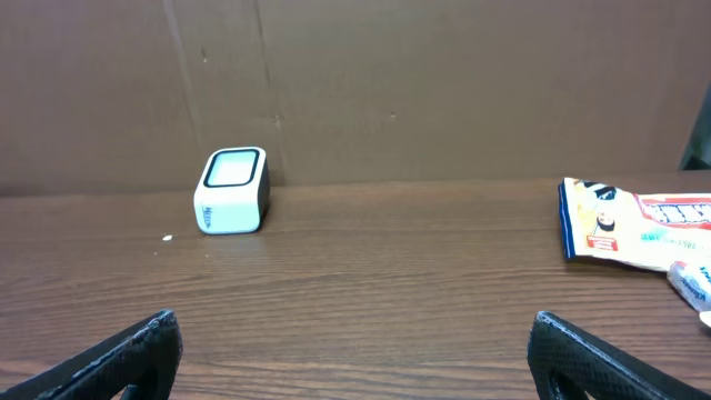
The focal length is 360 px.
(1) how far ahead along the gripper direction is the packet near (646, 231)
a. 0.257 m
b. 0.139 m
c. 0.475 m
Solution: a
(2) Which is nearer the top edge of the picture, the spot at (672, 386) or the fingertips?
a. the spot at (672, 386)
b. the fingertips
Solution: b
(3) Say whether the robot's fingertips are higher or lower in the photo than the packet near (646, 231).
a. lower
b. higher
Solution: a
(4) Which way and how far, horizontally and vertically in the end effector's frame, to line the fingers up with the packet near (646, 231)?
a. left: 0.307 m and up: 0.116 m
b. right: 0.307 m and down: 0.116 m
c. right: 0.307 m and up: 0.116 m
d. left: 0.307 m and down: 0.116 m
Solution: b
